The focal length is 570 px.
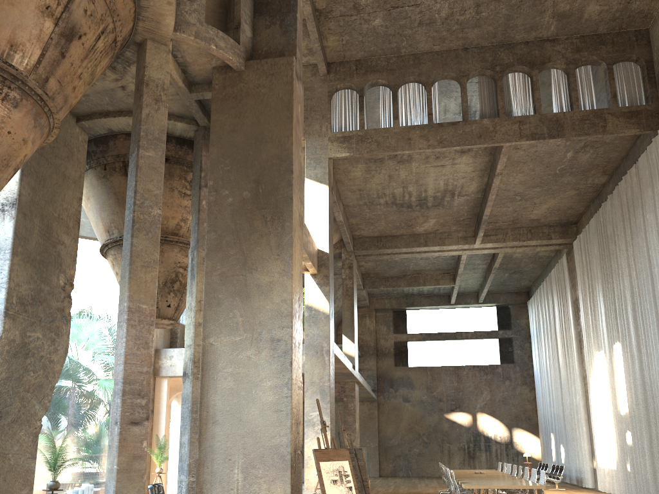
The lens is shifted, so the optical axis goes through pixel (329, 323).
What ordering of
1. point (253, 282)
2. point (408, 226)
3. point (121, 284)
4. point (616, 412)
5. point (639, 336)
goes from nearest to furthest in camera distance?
point (121, 284)
point (253, 282)
point (639, 336)
point (616, 412)
point (408, 226)

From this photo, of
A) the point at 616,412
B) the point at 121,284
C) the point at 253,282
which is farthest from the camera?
the point at 616,412

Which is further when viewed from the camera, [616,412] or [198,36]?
[616,412]

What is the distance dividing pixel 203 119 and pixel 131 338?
13.0 ft

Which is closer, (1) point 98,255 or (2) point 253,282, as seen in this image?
(2) point 253,282

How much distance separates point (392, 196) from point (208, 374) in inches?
508

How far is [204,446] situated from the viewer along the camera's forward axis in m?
6.38

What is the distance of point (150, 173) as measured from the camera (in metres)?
6.47

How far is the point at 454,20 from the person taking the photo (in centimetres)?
1362

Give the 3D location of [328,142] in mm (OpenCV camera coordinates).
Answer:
(-25, -4662, 14561)

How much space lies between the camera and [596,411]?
1848cm

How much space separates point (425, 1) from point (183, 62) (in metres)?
8.09

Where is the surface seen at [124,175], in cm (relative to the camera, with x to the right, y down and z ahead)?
(-324, -233, 894)

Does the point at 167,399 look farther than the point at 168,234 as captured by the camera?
Yes

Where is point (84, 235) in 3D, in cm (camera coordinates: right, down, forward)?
(-489, -176, 1128)

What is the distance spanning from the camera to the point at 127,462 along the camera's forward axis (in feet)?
18.9

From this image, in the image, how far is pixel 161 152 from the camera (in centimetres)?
659

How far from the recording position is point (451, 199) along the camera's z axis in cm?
1836

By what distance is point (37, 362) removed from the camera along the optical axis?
24.7 feet

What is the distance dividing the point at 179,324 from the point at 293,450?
14.4 ft

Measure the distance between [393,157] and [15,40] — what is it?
11.7 metres

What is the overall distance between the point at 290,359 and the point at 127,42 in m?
4.28

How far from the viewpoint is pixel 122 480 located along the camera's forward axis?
570 centimetres
